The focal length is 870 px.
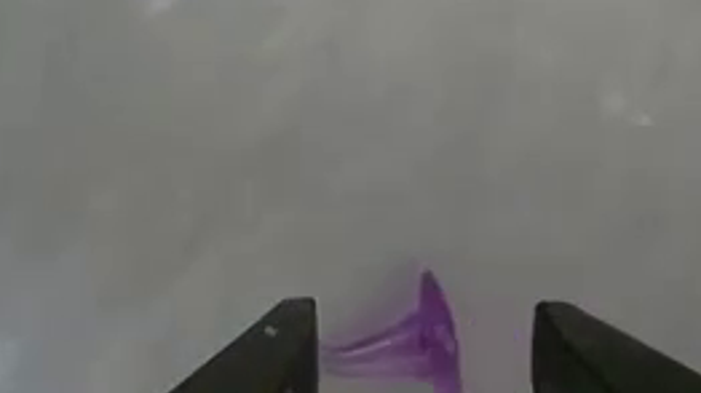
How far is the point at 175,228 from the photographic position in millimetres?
130

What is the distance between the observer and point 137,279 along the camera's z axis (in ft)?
0.425

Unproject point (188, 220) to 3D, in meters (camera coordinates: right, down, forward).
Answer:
(-0.024, 0.004, 0.130)

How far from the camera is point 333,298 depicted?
14.2 centimetres

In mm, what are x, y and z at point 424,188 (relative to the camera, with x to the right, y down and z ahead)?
(12, -1, 143)

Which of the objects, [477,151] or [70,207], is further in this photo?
[477,151]

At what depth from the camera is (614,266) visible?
0.161 meters

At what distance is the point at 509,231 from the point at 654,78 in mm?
38

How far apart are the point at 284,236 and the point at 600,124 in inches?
2.36

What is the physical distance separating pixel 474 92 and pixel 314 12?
3.1 cm

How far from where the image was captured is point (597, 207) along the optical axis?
6.18 inches

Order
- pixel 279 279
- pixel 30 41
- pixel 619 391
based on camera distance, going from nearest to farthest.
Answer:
pixel 619 391, pixel 30 41, pixel 279 279

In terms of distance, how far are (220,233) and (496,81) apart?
5.1 cm

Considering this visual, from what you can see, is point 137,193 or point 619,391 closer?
point 619,391

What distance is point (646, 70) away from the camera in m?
0.154

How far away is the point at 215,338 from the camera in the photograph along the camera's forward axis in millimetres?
136

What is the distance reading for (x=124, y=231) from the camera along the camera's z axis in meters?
0.127

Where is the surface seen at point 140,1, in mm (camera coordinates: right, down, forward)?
(-29, -27, 120)

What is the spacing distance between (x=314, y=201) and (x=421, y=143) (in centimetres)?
2.0

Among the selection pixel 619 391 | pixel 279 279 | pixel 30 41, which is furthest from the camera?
pixel 279 279

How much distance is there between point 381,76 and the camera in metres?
0.136

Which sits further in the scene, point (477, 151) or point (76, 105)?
point (477, 151)

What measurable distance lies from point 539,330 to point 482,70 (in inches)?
2.10
